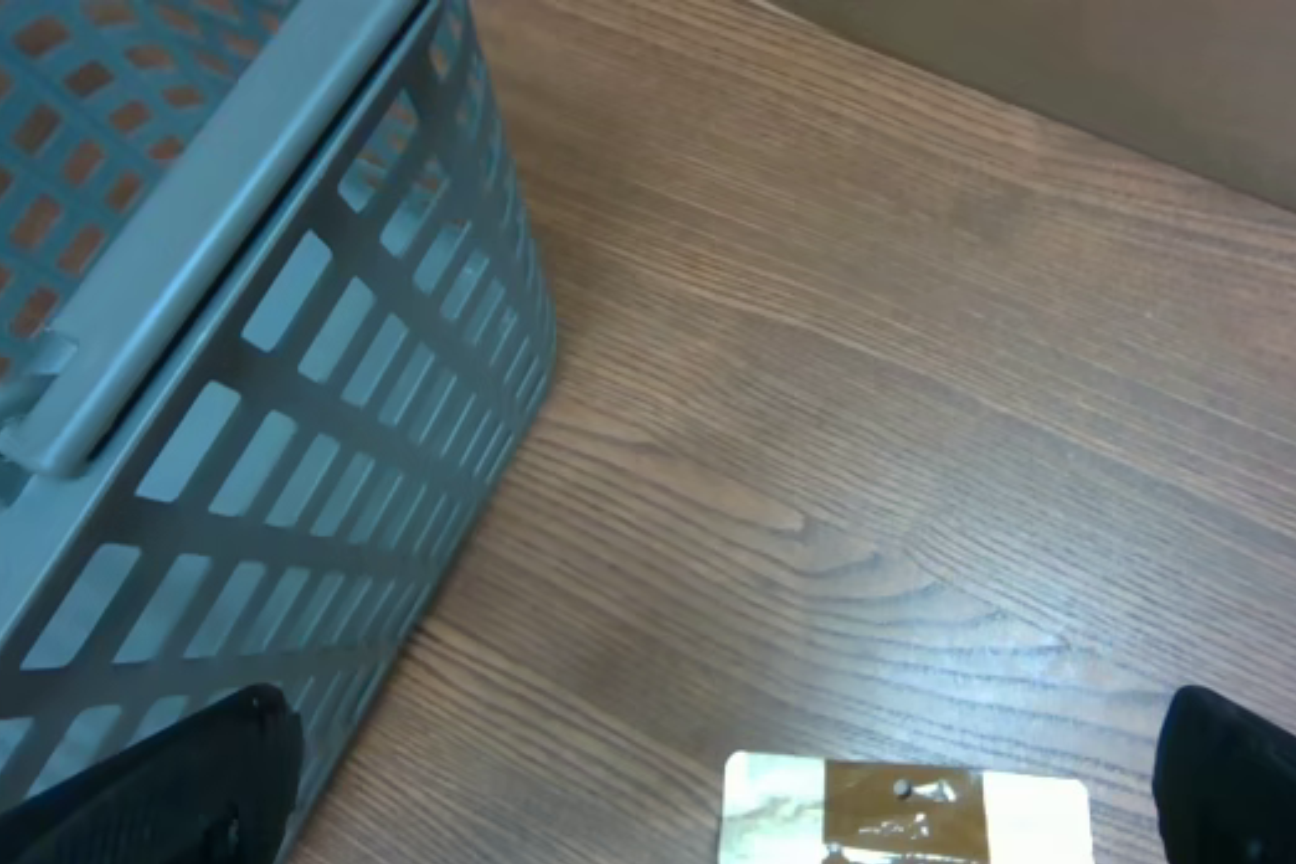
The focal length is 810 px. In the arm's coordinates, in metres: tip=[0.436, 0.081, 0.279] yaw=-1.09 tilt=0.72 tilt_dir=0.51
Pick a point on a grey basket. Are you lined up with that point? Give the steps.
Grey basket: pixel (204, 497)
Where the gripper would land if it went straight down: (729, 687)
Gap right in the image ≈ -0.108 m
Gap up in the image ≈ 0.040 m
Image right, in the arm's axes = (cos(yaw), sin(yaw)) = (cos(-1.09), sin(-1.09)) = (0.462, -0.887)
Image up, in the arm's axes = (-sin(yaw), cos(yaw)) = (0.887, 0.462)
Move = gap right × image right + gap up × image up = -0.108 × (0.462, -0.887) + 0.040 × (0.887, 0.462) = (-0.014, 0.114) m
Target = tip + move = (0.436, 0.081) + (-0.014, 0.114) = (0.422, 0.195) m
Length of the move = √((-0.014)² + 0.114²) = 0.115 m
Lined up (within 0.02 m)? 0.115 ≥ 0.02, so no
